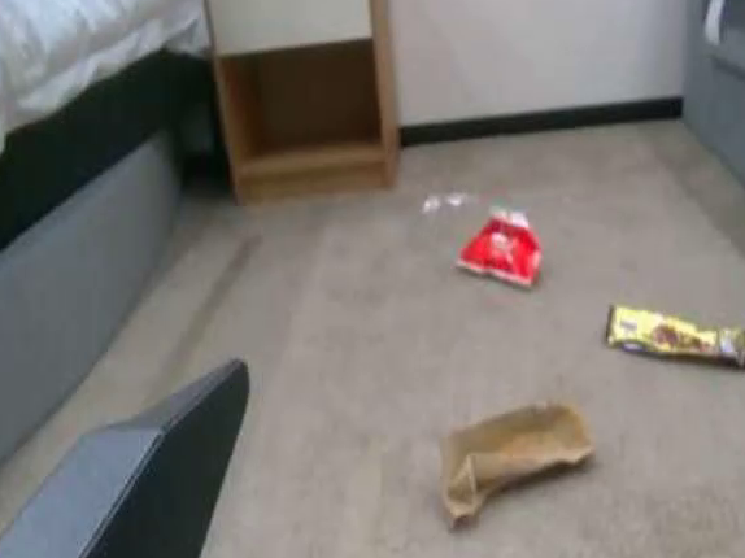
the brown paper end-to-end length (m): 0.177
